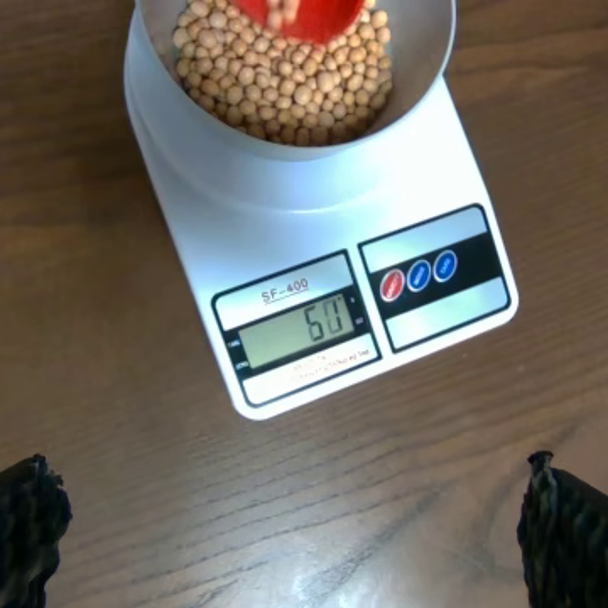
Work out where to send the fingers, relative to themselves, to reach the red scoop. Give it in inches.

Right: 0.2 inches, up: 3.0 inches, forward: 6.8 inches

find the forward offset of the display from the fingertips along the tool axis
Give it in inches.

6.2 inches

Should the jaws be shifted right to match up with the scale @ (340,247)?

Yes

From the jaws, how far left or right is the display in inches?

Right: 0.3 inches

